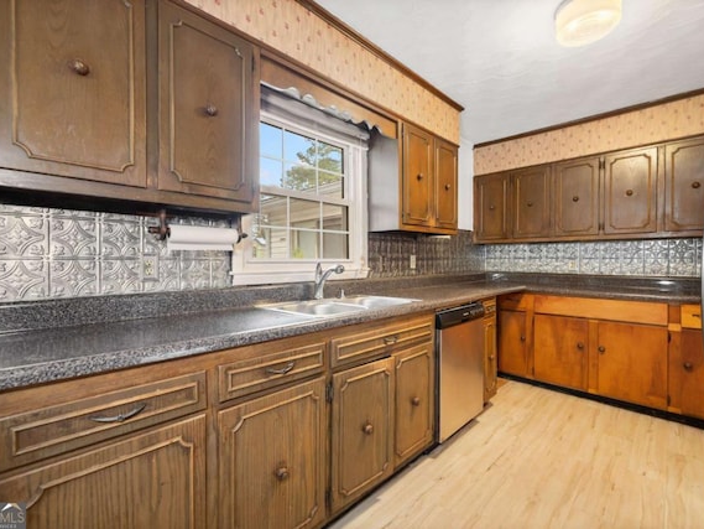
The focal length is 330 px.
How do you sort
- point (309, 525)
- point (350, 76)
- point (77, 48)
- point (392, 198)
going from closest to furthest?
point (77, 48) → point (309, 525) → point (350, 76) → point (392, 198)

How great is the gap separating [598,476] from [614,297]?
1.44m

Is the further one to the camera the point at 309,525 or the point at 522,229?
the point at 522,229

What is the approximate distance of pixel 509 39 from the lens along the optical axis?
81.0 inches

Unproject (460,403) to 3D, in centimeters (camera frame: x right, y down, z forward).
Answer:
(72, 93, 223)

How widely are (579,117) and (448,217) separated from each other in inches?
67.8

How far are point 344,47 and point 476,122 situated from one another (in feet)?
6.26

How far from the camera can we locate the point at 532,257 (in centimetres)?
376

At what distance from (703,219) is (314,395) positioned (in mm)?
3296

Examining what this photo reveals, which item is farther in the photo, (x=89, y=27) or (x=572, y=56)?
(x=572, y=56)

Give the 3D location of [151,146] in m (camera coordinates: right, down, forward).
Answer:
(-0.74, -0.43, 1.20)

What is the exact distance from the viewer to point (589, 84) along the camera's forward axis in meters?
2.62

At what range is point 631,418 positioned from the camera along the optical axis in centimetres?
259

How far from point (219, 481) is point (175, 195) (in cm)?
103

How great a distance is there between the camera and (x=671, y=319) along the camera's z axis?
98.8 inches

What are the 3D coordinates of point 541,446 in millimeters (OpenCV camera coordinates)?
(1222, 1178, 2181)

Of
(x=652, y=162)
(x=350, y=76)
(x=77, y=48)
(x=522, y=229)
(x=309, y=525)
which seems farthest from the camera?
(x=522, y=229)

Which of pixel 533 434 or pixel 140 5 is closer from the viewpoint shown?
pixel 140 5

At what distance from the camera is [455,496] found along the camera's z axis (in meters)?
1.72

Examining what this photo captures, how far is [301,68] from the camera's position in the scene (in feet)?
5.67

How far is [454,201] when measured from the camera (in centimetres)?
292

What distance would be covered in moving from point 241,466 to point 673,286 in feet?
11.9

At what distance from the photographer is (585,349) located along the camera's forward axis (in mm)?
2877
